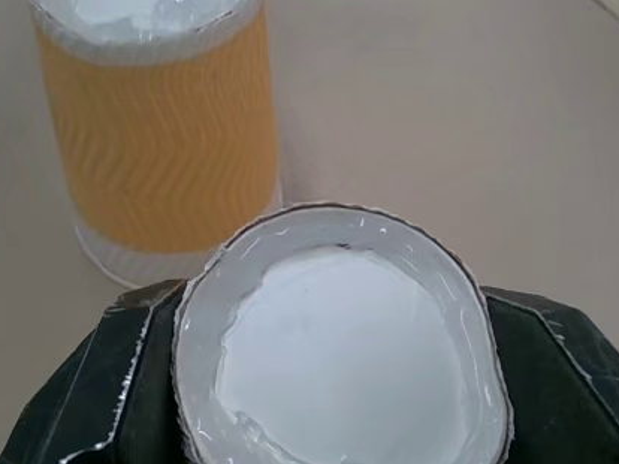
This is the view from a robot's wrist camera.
[request] In this picture, how far from the camera is the surface at [57, 15] in mm? A rough figure will do. Return JSON.
[reply] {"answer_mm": 127}
[request] In this picture, how far from the camera is the surface at [275, 189] in mm? A rough figure will do. Return JSON.
[reply] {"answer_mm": 191}
[request] In this picture, how far from the camera is the surface at [117, 89] in mm? A rough figure will do. Return JSON.
[reply] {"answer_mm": 133}
[request] In this picture, how far from the camera is the surface at [226, 133] in mm? A rough figure will do. Return JSON.
[reply] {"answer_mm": 150}
[request] In this picture, how far from the camera is the surface at [530, 445] in mm? A rough figure will do. Return JSON.
[reply] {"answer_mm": 76}
[request] In this picture, how far from the camera is the surface at [174, 415] in mm? A rough figure will do. Return JSON.
[reply] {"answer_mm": 78}
